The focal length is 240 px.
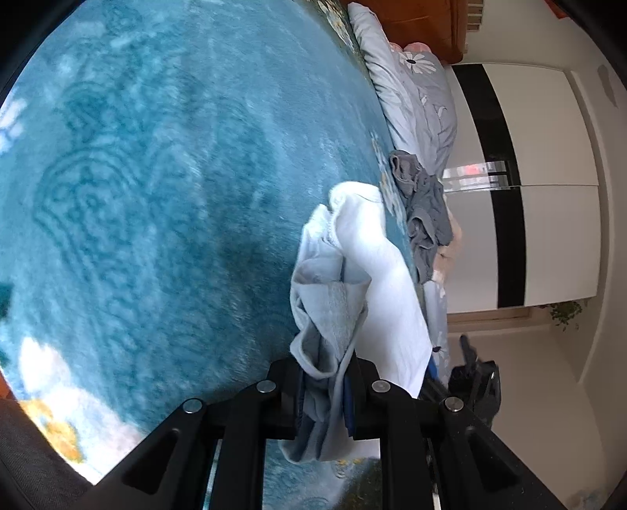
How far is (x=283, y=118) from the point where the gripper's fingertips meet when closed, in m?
0.139

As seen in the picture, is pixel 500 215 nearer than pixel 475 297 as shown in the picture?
Yes

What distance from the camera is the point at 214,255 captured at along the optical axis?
87 millimetres

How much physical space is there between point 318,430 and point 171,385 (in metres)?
0.072

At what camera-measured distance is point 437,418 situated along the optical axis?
0.065 meters

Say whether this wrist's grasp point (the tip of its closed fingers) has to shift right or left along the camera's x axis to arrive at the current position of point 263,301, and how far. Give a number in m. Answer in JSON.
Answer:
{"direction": "left", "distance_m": 0.024}

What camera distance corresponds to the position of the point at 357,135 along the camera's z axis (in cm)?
28.6

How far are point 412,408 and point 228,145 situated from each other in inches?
5.04

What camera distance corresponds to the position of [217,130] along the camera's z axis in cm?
8.7

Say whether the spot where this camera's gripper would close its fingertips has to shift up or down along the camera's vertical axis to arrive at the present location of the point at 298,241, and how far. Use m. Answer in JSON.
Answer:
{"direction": "up", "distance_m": 0.054}

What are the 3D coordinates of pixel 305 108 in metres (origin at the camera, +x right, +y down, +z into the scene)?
(-0.009, -0.135, 0.161)

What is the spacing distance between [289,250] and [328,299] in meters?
0.038

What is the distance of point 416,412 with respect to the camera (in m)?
0.063

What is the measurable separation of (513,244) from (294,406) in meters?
2.049

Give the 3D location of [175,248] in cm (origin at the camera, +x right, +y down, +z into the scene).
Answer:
(-4.8, -0.9, 7.2)

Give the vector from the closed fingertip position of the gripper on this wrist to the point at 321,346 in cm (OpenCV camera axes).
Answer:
(0.2, -0.3, -2.6)

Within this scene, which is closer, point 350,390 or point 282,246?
point 350,390

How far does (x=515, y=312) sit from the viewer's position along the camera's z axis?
2596 millimetres

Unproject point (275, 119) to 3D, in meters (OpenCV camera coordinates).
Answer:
(-0.025, -0.096, 0.125)

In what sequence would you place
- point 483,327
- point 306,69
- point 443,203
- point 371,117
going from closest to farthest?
1. point 306,69
2. point 371,117
3. point 443,203
4. point 483,327

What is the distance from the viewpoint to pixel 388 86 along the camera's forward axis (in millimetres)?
530

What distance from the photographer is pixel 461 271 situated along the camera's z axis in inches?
66.43

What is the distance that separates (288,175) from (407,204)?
1.643 ft

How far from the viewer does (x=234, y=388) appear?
0.290 feet

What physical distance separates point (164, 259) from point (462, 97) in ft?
6.733

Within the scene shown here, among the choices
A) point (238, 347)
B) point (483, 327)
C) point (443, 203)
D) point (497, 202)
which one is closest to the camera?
point (238, 347)

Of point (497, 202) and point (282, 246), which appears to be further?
point (497, 202)
